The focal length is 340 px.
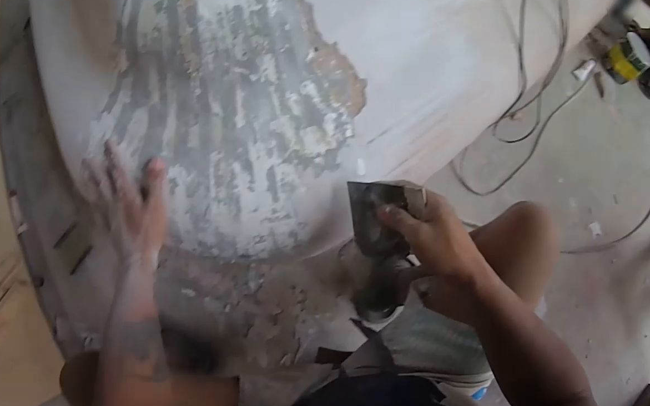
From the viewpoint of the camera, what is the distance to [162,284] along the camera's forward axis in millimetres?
735

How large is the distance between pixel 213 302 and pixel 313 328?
0.24 metres

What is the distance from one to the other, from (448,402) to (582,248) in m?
0.80

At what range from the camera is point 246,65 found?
1.209ft

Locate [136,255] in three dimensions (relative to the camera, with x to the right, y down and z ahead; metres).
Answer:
(-0.217, 0.062, 0.350)

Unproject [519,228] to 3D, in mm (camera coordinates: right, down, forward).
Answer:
(261, 34, 403)

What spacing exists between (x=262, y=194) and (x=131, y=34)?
262mm

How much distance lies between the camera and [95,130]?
0.41 m

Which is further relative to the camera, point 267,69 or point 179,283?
point 179,283

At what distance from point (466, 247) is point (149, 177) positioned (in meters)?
0.37

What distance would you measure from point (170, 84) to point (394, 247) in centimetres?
33.9

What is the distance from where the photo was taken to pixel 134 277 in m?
0.34

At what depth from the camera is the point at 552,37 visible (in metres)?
0.56

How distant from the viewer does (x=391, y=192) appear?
0.39 metres

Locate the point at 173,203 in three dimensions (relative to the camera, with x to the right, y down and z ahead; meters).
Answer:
(-0.194, 0.001, 0.408)

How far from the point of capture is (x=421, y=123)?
47.9 cm

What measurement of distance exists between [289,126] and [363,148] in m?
0.10

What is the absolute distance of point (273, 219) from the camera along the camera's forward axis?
0.43 metres

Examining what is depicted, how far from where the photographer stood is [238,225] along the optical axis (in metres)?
0.43

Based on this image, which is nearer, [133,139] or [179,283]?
[133,139]
